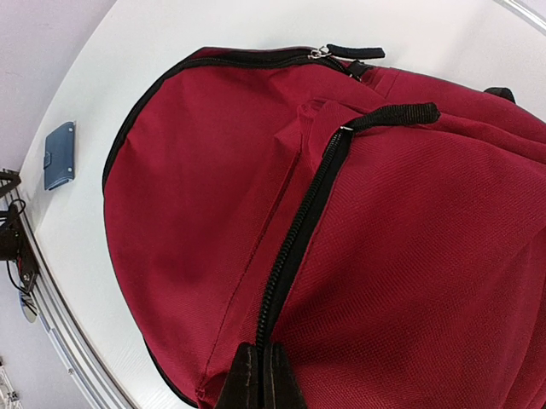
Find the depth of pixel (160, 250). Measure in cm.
That's 22.7 cm.
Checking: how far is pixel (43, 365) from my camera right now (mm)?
Depth: 410 mm.
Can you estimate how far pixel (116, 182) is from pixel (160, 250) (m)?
Around 0.083 m, point to point.
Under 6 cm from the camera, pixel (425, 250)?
nope
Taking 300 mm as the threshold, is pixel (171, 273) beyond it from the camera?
nope
